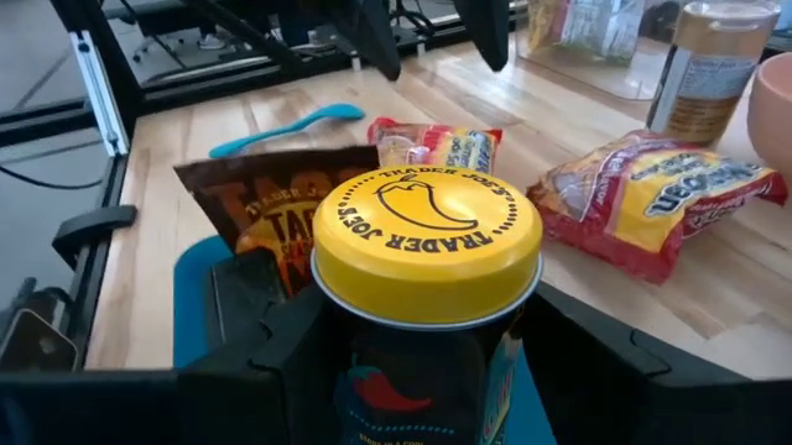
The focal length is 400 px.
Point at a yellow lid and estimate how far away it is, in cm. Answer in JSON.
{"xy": [427, 230], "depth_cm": 7.7}
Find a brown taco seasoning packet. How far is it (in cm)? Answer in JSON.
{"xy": [256, 192], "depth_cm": 15.9}
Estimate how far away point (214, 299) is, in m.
0.153
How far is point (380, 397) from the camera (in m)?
0.085
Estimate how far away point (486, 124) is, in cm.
42.9
